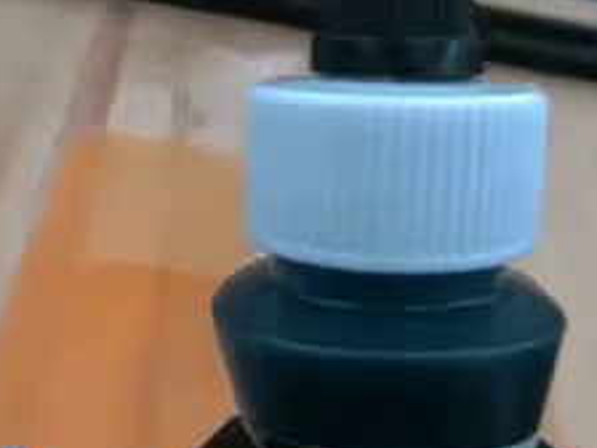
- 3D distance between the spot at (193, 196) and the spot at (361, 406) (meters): 0.346
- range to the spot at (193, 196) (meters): 0.413
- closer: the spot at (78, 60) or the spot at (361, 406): spot at (361, 406)
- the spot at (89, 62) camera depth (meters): 0.568
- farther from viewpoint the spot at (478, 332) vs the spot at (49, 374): spot at (49, 374)
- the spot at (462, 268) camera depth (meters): 0.075
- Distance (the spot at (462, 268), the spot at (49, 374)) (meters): 0.311
